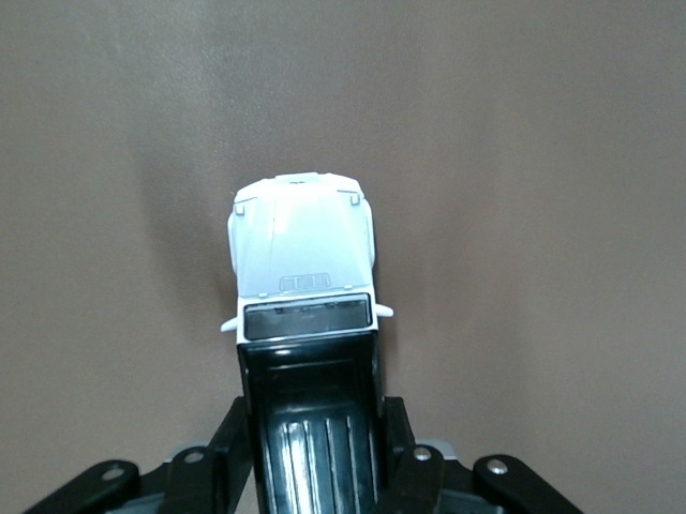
Find the depth of point x=65, y=221. I need it in inches.
=> roughly 6.3 inches
Find the depth of point x=316, y=310. I need it in inches.
=> roughly 5.2 inches
Find the depth of point x=572, y=182. I need it in inches.
=> roughly 7.0 inches
Find the depth of point x=549, y=56. I need it in inches.
=> roughly 6.7 inches
Find the depth of point x=208, y=287. I need it in inches.
=> roughly 6.7 inches
Find the depth of point x=355, y=147. I need it in inches.
=> roughly 6.6 inches
If I'm looking through this camera, how far away is point x=38, y=495, in inches?
=> roughly 6.8 inches
